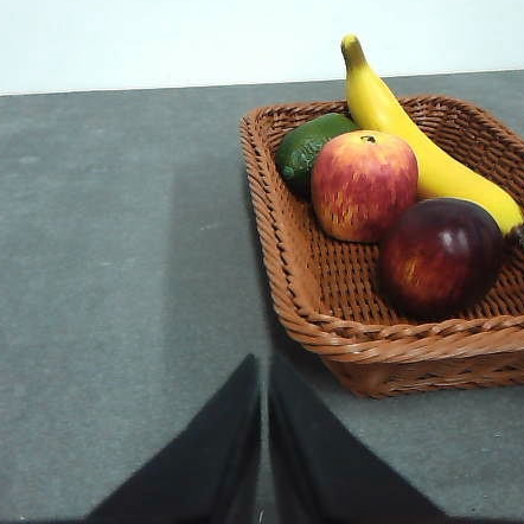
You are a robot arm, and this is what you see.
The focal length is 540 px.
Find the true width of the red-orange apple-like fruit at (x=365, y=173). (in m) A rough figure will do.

0.07 metres.

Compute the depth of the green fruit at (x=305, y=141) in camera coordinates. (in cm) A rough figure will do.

39 centimetres.

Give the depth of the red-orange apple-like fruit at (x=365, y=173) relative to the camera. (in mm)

328 millimetres.

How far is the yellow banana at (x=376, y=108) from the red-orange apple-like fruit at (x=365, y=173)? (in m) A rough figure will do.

0.10 metres.

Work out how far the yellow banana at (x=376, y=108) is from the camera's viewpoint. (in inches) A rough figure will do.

16 inches.

